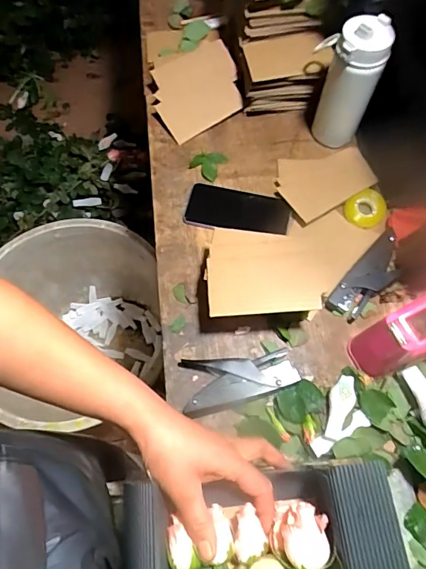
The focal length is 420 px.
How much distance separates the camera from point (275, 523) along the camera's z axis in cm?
37.4

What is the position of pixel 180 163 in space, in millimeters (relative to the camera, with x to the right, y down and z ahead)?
(-53, -199, 696)

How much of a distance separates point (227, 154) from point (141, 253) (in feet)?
1.708

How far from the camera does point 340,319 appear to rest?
592mm

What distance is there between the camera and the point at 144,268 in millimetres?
1229

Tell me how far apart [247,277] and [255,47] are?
1.314 ft

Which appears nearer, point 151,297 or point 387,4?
point 387,4

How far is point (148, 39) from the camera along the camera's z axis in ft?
2.601

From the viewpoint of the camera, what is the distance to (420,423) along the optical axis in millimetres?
520

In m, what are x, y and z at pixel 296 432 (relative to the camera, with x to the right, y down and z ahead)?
(0.104, 0.186, 0.532)

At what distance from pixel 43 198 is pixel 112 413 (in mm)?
1158

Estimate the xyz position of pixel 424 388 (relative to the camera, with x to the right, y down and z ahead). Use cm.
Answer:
(25.9, 12.7, 51.9)

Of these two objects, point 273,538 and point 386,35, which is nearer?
point 273,538

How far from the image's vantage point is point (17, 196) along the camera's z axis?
4.462 ft

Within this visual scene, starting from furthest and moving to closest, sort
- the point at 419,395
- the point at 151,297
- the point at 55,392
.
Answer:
the point at 151,297
the point at 419,395
the point at 55,392

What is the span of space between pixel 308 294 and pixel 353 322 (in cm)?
10.5

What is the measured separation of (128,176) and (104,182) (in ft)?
0.258

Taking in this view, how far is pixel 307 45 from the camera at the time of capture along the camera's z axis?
0.682 metres

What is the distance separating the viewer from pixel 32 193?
1.371 metres

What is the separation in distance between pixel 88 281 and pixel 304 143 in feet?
2.958

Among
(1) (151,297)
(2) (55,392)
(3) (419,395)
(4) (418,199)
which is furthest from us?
(1) (151,297)

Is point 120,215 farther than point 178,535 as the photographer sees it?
Yes

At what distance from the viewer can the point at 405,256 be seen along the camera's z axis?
626 millimetres
